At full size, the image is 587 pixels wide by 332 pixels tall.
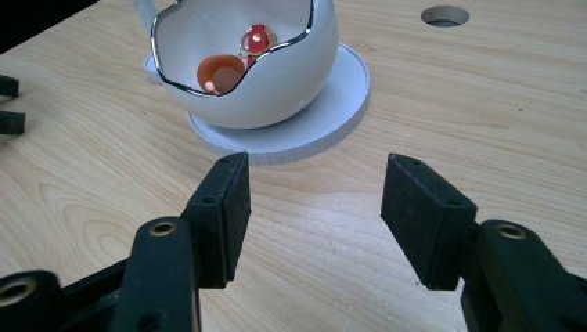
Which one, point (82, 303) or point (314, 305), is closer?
point (82, 303)

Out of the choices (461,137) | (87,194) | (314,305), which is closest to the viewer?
(314,305)

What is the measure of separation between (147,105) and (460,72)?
0.999ft

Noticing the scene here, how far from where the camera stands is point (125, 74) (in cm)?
35.6

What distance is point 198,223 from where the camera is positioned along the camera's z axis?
74mm

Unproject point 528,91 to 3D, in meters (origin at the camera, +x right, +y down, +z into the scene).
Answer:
(0.192, -0.061, 0.243)

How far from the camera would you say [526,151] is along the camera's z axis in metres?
0.208

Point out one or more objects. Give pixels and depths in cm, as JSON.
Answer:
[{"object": "bowl", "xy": [277, 76], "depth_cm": 17.9}]

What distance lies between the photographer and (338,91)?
25.6 cm

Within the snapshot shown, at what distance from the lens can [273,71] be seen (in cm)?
17.6

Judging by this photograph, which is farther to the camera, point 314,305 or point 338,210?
point 338,210

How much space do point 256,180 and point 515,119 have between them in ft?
0.666

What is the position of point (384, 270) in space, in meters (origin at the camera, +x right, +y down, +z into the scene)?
(0.053, 0.060, 0.174)

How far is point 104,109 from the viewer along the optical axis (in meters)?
0.317

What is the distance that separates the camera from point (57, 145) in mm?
292

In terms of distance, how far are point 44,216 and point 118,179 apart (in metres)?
0.061

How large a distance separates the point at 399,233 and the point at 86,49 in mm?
488

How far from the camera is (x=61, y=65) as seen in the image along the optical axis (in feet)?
1.294
